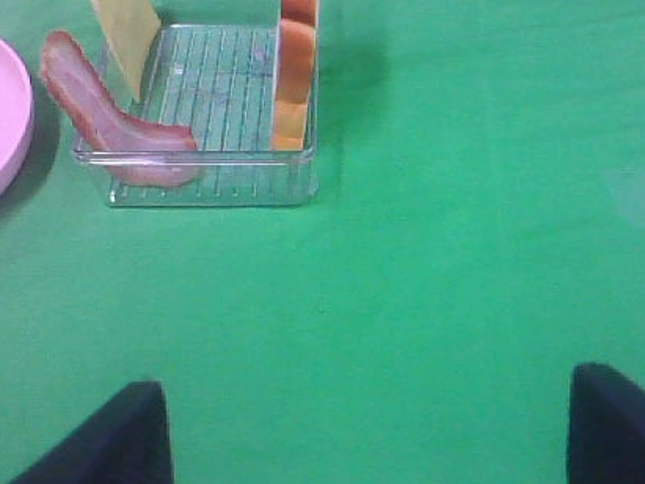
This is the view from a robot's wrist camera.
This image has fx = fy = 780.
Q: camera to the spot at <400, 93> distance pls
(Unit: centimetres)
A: 52.6 cm
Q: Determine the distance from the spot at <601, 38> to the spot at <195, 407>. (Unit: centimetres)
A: 38.6 cm
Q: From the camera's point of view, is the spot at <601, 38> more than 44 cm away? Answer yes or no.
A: yes
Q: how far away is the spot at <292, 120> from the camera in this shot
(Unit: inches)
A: 17.6 in
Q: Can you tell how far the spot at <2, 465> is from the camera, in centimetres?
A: 37.4 cm
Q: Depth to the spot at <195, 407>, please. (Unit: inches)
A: 15.3 in
